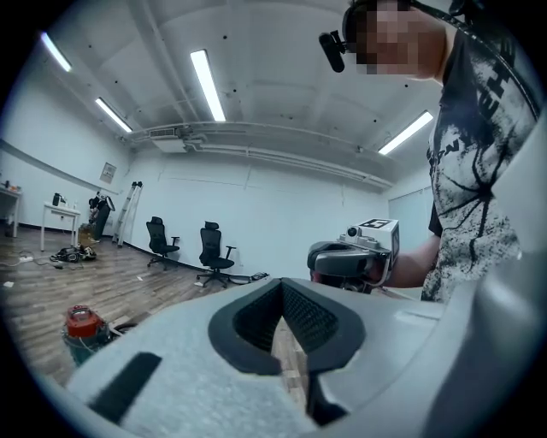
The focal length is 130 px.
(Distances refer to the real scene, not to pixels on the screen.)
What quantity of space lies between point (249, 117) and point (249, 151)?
0.914 metres

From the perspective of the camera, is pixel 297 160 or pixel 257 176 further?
pixel 257 176

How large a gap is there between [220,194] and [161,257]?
6.802 feet

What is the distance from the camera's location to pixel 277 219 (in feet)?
9.505

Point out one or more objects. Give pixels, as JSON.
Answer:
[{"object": "vacuum cleaner", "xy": [82, 329]}, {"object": "ladder", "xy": [126, 209]}]

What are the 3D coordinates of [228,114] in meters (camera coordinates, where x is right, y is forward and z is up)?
(-1.158, 2.430, 2.414)

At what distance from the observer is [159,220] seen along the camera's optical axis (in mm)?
2481

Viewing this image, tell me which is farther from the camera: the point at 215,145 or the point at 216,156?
the point at 216,156

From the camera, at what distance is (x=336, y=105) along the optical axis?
2.019m

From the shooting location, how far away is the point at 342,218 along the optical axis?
118.79 inches

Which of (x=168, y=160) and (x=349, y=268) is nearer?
(x=349, y=268)

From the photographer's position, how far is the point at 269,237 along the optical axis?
9.284ft

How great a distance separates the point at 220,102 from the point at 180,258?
3298 millimetres

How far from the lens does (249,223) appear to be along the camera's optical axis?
2.837 metres

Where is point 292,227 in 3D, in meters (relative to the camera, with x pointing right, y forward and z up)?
(0.335, 2.896, -0.250)

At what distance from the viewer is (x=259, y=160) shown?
10.125ft

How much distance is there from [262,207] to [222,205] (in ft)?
3.098

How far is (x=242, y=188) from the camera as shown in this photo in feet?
9.643
